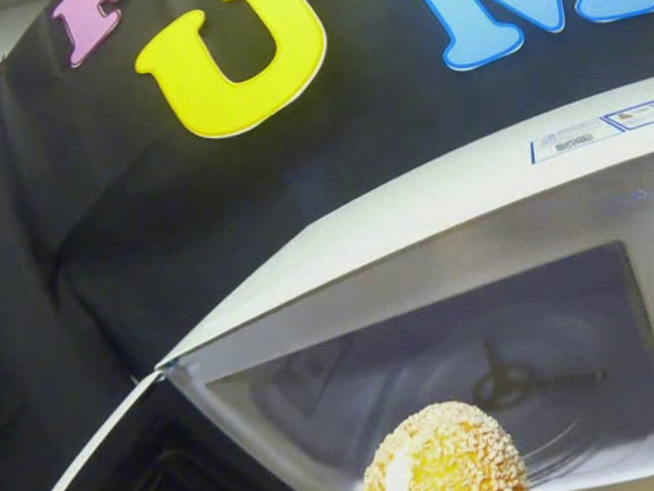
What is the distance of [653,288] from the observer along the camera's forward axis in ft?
0.398

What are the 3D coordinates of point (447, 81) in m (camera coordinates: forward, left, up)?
(0.518, -0.143, 0.255)

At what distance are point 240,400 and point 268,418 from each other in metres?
0.026

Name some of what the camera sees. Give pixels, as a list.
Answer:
- microwave oven [600, 278]

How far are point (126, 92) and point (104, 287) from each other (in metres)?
0.437

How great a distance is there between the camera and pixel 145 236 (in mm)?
777

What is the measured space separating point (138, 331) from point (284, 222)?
424mm

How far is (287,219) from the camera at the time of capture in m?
0.676

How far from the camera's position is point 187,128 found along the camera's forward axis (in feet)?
2.224

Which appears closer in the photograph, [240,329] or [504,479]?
[504,479]

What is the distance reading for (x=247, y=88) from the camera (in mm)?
622

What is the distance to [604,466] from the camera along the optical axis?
18.5 cm

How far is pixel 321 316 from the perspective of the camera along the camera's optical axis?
0.599 feet

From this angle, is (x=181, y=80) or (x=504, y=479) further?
(x=181, y=80)

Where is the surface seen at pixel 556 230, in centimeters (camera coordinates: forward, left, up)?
(12.7, -7.5, 0.8)

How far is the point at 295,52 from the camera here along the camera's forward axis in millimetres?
581

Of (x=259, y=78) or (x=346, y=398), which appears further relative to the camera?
(x=259, y=78)

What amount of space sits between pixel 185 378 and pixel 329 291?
0.145m
